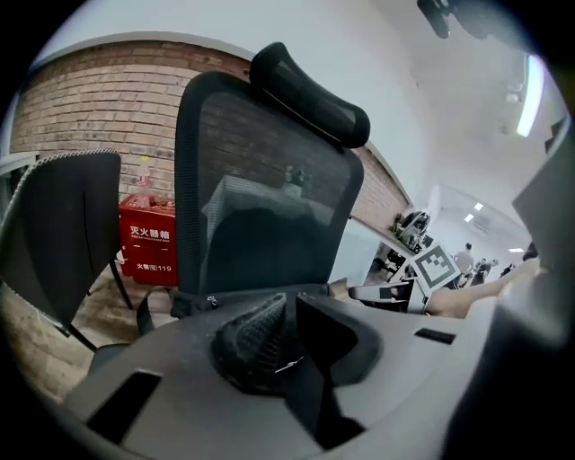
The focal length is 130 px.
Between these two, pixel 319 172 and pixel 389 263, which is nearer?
pixel 319 172

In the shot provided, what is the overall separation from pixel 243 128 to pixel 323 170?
219 millimetres

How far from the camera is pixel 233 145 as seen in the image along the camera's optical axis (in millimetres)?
224

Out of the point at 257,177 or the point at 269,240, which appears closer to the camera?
the point at 257,177

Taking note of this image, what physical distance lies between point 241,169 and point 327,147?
23.7 cm

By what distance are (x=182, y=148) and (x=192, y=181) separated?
2.34 inches

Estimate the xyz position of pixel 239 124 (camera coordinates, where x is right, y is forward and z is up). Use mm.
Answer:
(-90, 214, 197)

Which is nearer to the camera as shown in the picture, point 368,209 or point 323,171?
point 323,171

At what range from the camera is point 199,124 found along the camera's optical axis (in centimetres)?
17.5

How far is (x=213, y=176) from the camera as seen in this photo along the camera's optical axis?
0.223m

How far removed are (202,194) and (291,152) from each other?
207 millimetres

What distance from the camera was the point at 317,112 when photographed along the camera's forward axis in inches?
10.52

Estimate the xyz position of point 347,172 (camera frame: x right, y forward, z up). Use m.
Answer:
(0.184, 0.378, 0.168)

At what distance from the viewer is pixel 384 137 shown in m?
0.954

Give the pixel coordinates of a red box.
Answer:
(147, 240)

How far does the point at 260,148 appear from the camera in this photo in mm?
252

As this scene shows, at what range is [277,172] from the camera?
0.930 feet

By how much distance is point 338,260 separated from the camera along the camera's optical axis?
22.85 inches
